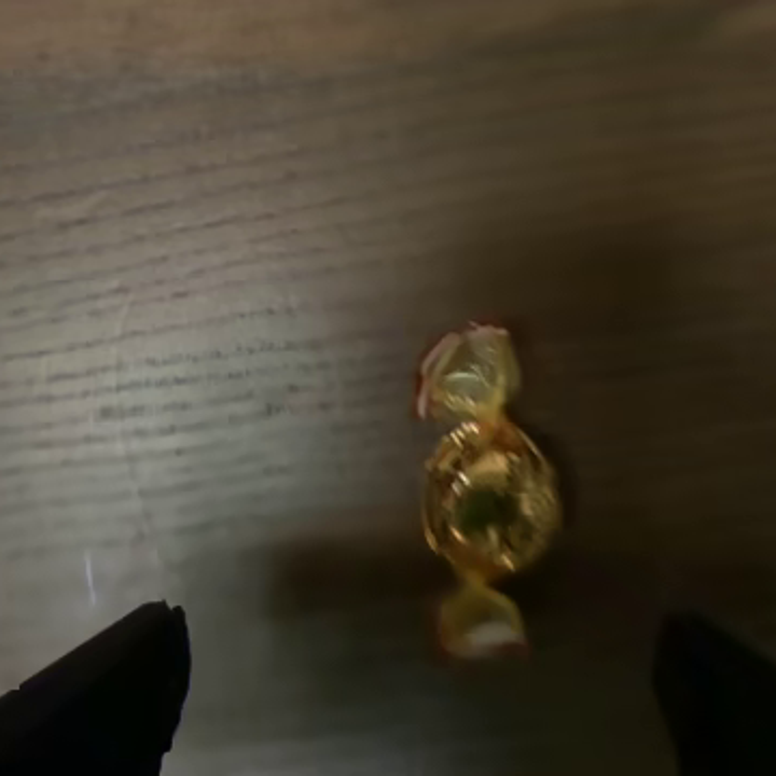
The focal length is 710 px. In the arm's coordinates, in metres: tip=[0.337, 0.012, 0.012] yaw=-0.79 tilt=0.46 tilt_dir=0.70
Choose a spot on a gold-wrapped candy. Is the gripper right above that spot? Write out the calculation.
Gold-wrapped candy: pixel (492, 505)
Spot straight below the gripper: (426, 561)
Offset right in the image ~ 0.010 m
Offset up in the image ~ 0.013 m
Image right, in the arm's axes = (cos(yaw), sin(yaw)) = (cos(-0.79), sin(-0.79)) = (0.704, -0.710)
Image up, in the arm's axes = (-sin(yaw), cos(yaw)) = (0.710, 0.704)
Move = offset right * image right + offset up * image up = 0.010 * (0.704, -0.710) + 0.013 * (0.710, 0.704) = (0.016, 0.002) m
Goal = tip + move = (0.337, 0.012) + (0.016, 0.002) = (0.353, 0.014) m
Length of the move = sqrt(0.016**2 + 0.002**2) = 0.016 m
Lined up (within 0.02 m)? 0.016 < 0.02, so yes
